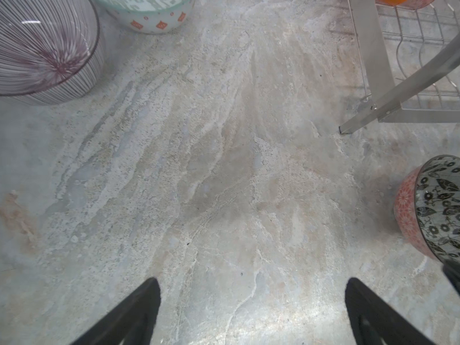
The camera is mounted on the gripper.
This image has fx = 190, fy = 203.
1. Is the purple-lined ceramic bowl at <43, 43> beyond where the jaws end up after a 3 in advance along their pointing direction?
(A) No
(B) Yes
B
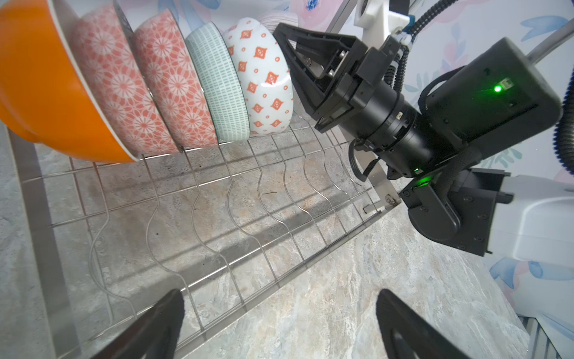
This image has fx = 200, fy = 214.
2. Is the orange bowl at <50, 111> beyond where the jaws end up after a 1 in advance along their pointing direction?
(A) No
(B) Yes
B
